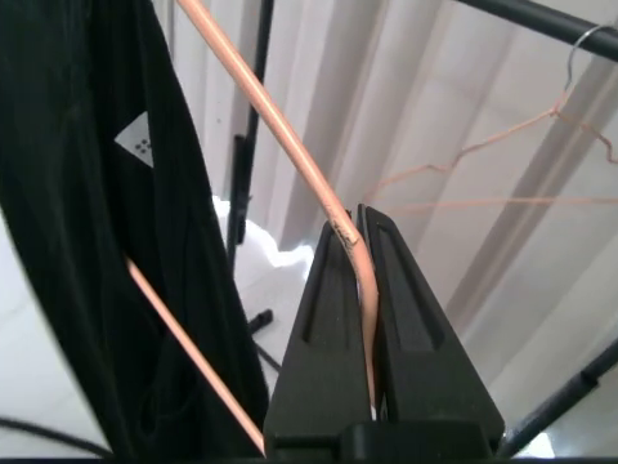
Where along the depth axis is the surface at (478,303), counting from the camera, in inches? It's 45.1 inches away.
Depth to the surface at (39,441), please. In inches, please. Its depth is about 39.8 inches.
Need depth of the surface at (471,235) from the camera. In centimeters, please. Its depth is about 107.7 centimeters.
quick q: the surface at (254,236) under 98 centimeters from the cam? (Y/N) N
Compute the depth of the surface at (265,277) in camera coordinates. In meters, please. It's roughly 1.552 meters from the lens.
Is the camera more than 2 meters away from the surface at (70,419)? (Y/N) N
